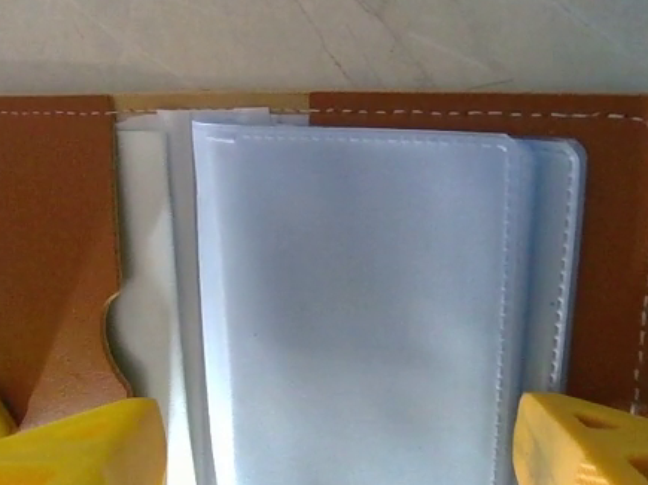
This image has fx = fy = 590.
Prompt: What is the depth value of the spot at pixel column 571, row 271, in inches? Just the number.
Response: 3.5

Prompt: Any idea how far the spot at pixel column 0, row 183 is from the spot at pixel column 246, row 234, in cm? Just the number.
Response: 6.8

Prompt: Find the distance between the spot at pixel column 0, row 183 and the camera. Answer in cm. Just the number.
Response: 13.4

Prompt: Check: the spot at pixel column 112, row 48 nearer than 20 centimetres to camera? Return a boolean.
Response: true

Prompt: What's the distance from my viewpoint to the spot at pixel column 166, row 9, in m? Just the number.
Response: 0.113

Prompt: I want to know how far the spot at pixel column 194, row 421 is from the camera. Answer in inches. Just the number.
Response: 5.1

